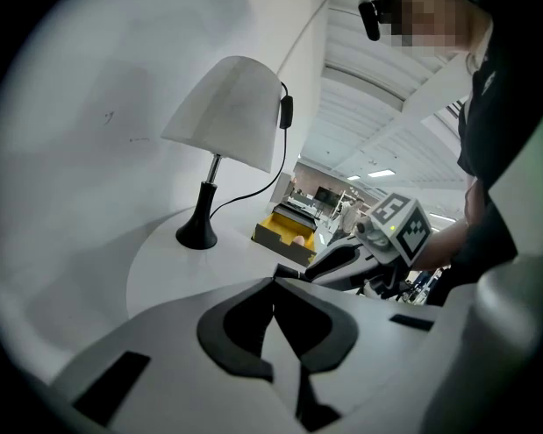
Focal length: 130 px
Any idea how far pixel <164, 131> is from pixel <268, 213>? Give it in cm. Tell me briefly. It comes to 60.6 cm.
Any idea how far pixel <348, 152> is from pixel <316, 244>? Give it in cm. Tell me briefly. It comes to 397.4 cm.
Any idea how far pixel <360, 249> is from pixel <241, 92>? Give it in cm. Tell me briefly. It comes to 28.7 cm.
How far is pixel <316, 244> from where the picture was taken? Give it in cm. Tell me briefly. Estimated at 58.4 cm.
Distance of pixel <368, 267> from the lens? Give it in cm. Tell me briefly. Maybe 14.2 cm.
